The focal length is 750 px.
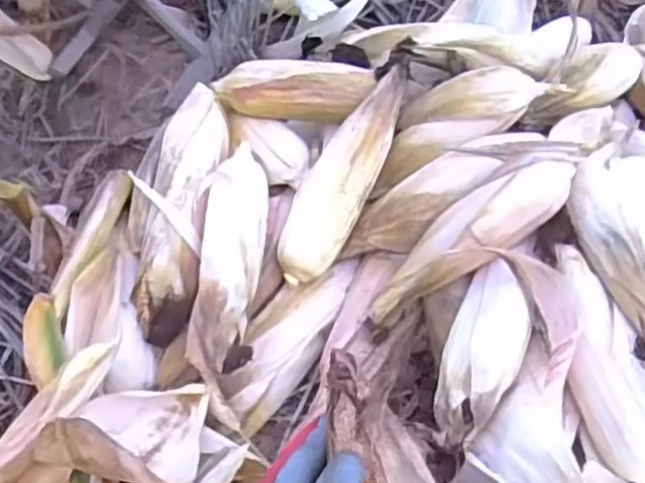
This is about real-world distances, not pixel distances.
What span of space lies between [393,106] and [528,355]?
28.1 cm

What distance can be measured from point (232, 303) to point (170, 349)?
0.320ft

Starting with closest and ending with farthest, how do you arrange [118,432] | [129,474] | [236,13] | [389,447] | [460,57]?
[389,447], [129,474], [118,432], [460,57], [236,13]

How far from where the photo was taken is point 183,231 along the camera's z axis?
0.739 meters

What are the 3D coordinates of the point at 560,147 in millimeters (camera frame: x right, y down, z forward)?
(215, -85, 679)

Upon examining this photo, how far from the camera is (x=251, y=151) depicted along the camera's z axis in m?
0.776

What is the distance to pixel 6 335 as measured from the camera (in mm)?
773

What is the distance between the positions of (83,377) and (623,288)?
18.54 inches

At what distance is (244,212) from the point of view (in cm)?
71.9

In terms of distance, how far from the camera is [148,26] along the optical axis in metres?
1.048

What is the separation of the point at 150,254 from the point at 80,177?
0.183 m

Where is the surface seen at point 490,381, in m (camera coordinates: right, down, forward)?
(0.139, 0.116, 0.624)

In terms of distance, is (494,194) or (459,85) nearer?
(494,194)

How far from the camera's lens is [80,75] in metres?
0.991

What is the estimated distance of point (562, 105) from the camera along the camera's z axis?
803mm

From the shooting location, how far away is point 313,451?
368mm

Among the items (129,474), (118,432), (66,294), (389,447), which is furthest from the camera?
(66,294)

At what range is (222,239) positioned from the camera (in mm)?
712

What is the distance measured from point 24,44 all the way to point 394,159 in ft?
1.688

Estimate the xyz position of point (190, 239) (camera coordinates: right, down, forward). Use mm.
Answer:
(-130, -1, 736)

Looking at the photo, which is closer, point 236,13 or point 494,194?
point 494,194

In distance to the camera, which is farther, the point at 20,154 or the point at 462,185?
the point at 20,154

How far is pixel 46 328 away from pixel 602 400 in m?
0.497
